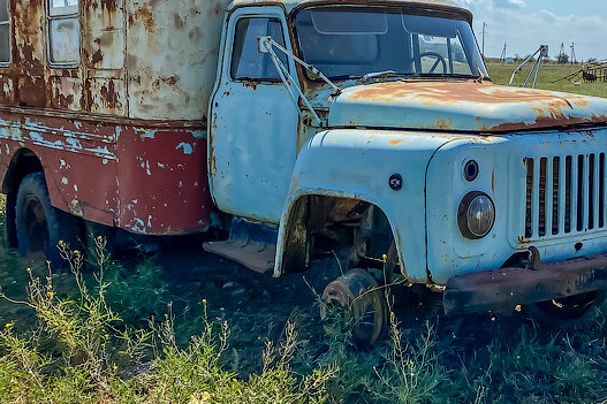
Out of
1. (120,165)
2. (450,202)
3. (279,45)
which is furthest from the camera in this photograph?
(120,165)

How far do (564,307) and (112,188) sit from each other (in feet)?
11.1

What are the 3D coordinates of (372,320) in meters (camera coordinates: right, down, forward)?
(0.41, 0.70, 4.60)

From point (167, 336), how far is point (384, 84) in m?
2.11

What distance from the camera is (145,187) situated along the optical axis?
5.61 meters

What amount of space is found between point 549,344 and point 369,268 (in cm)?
119

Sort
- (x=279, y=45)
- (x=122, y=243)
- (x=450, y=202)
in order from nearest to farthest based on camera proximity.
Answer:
(x=450, y=202) → (x=279, y=45) → (x=122, y=243)

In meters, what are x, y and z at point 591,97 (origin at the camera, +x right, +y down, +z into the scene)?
(1.76, -0.64, 4.68)

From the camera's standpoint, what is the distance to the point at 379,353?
4.53 metres

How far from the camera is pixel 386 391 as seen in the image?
4158 millimetres

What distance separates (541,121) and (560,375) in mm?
1439

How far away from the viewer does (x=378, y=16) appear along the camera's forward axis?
209 inches

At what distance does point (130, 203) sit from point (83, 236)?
1540 millimetres

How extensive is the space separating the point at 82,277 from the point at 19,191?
1.62 m

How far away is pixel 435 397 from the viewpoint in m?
4.08

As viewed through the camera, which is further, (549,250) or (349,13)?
(349,13)

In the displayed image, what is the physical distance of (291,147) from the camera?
4.97 m

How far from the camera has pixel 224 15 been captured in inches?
220

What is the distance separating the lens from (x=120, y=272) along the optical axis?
6326mm

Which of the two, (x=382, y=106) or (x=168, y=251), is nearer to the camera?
(x=382, y=106)

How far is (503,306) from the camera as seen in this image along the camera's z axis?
395 centimetres

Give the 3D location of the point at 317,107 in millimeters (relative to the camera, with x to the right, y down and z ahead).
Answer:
(86, -589, 4817)
